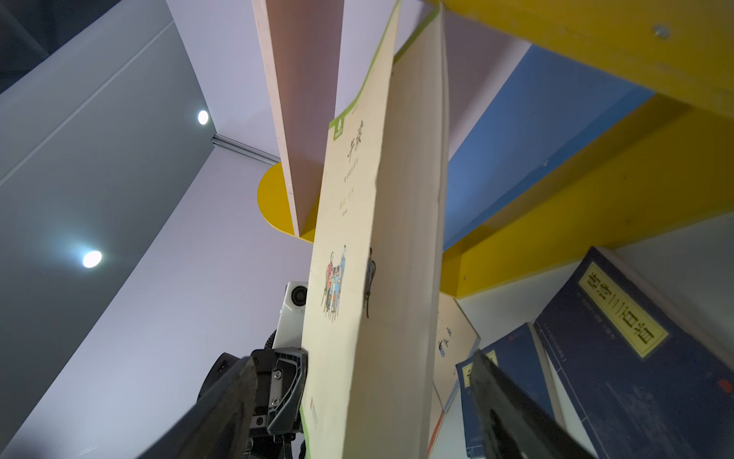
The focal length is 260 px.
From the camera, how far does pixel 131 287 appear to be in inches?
32.10

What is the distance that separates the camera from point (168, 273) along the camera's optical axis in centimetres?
84.5

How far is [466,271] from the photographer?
59.4cm

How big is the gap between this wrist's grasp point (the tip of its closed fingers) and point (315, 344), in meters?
0.116

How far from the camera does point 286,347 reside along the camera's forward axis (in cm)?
26.8

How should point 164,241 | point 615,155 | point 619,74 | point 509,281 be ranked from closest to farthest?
point 619,74, point 615,155, point 509,281, point 164,241

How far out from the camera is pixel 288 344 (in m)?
0.294

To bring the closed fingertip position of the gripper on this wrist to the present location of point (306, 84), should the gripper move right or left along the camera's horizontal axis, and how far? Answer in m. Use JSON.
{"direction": "left", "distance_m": 0.067}

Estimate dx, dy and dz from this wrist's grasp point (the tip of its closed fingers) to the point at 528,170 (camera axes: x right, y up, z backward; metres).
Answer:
(0.157, 0.097, -0.145)

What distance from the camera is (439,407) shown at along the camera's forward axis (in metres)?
0.534

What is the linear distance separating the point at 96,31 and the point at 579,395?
237.0 cm

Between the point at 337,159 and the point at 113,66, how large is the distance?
2123 millimetres

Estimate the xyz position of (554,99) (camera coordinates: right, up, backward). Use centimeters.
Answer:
(17.7, 10.4, -23.2)

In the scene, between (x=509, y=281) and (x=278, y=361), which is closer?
(x=278, y=361)

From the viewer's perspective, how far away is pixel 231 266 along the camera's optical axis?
2.886 ft

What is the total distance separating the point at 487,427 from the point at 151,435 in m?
0.980

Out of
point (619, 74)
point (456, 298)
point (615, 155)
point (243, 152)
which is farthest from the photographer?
point (243, 152)

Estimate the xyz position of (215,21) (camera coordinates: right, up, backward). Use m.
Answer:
(-0.365, 0.477, -0.650)

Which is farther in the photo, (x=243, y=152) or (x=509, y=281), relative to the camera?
(x=243, y=152)

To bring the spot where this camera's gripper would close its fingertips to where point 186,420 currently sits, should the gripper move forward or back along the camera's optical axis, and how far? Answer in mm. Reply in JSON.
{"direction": "back", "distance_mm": 29}

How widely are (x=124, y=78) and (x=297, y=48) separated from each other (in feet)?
6.844

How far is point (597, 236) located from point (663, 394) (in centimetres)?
15.3

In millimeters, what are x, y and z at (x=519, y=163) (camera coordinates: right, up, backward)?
(162, 57, -259)

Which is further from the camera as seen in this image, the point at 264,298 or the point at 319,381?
the point at 264,298

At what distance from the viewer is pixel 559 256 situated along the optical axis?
347mm

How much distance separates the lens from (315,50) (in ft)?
1.026

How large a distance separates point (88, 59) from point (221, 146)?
1175 millimetres
